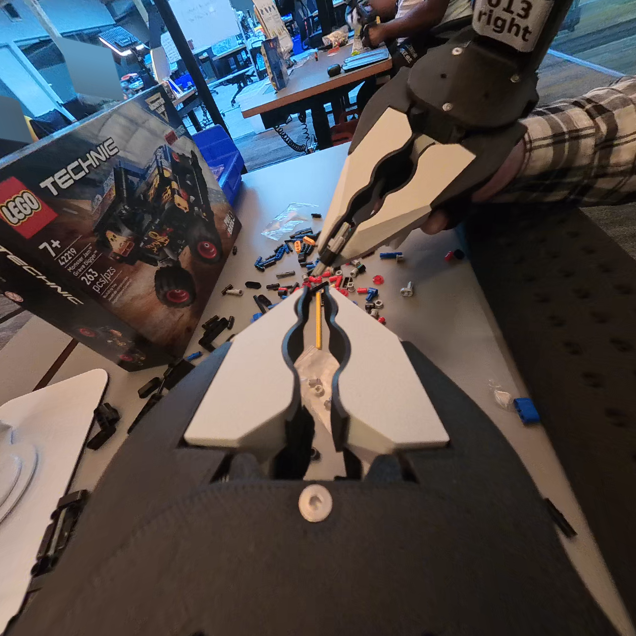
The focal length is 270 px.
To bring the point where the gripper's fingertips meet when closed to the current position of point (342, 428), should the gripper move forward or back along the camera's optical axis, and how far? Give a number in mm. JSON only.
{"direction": "back", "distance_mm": 80}

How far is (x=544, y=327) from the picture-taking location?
0.182 meters

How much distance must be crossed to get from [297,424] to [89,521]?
0.160m

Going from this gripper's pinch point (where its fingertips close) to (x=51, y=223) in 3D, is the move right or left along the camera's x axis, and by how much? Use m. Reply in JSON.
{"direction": "left", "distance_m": 0.193}

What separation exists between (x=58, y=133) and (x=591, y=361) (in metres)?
0.422

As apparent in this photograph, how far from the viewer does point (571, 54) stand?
2.239 m

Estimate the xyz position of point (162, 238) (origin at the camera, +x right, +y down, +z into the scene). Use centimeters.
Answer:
(-16.6, -8.5, 28.6)

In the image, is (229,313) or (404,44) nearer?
(229,313)

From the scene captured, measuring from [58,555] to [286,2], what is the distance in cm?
310.9

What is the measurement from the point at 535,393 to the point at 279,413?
0.177 m

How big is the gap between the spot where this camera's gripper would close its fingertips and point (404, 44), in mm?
1832

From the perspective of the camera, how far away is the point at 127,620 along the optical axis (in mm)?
37

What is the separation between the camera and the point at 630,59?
1896 millimetres

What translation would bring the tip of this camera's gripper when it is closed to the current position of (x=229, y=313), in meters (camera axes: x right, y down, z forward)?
(-0.106, 0.011, 0.166)

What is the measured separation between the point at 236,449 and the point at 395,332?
195mm

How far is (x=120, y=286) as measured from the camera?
0.235 m

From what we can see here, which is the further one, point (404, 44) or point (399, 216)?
point (404, 44)

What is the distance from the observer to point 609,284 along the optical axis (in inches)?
7.34

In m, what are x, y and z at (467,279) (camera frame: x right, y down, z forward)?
(0.140, -0.036, 0.250)

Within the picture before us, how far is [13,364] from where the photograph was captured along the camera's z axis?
1.267ft

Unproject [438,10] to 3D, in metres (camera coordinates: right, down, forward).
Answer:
(0.530, -1.353, 1.174)

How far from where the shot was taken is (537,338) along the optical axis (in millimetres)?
179

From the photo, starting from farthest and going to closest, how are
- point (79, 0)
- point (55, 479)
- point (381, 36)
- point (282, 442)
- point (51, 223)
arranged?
point (79, 0) → point (381, 36) → point (55, 479) → point (51, 223) → point (282, 442)

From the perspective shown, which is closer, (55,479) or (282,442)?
(282,442)

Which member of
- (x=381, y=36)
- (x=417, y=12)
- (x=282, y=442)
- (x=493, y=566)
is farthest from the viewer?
(x=381, y=36)

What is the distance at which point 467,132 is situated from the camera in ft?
0.529

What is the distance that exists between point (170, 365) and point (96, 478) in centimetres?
10.8
